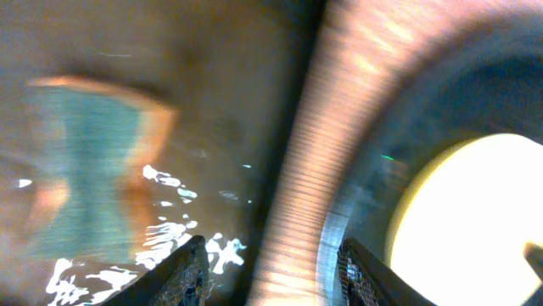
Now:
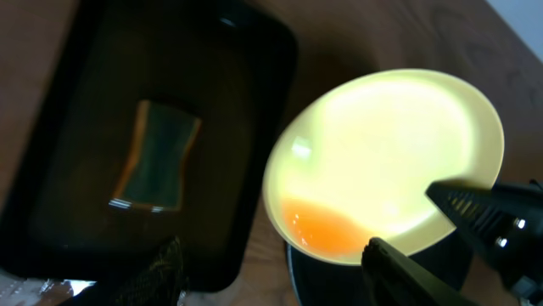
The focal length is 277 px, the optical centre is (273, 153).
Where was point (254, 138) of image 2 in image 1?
[275, 123]
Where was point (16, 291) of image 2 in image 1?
out of view
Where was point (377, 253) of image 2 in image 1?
on the gripper
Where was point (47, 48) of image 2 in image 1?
out of view
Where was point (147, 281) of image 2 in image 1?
on the gripper
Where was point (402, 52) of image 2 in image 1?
out of view
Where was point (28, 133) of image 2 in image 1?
out of view
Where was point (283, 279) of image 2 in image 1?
out of view
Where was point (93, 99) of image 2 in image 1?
out of view
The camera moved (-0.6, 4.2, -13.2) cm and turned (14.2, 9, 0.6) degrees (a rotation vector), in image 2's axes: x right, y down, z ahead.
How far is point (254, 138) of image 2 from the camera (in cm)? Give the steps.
Same point in image 1: (275, 123)
Lens distortion: small
With the camera's turn undone = (275, 123) rotated by (-14.2, -9, -0.6) degrees = (231, 192)
Parallax in y = 192 − 138 = 54 px
Pixels from centre = 192 − 153 = 39 px
Depth = (focal length × move down − pixels from centre × move ahead) ÷ parallax = (277 × 4.2 − 39 × (-13.2)) ÷ 54 = (1163.4 − (-514.8)) ÷ 54 = 1678.2 ÷ 54 = 31.1 cm
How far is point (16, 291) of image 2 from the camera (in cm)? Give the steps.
Same point in image 1: out of view, so can't triangulate
Depth ≈ 22.6 cm
